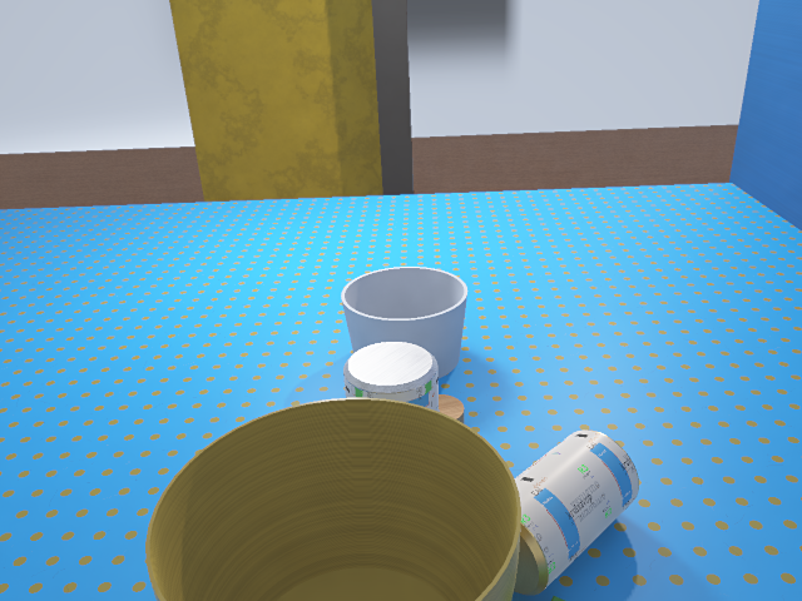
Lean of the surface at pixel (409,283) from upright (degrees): 6
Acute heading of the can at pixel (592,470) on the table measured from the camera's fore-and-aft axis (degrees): 47
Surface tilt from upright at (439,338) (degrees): 7
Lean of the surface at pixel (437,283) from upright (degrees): 6
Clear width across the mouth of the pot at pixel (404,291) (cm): 12.6
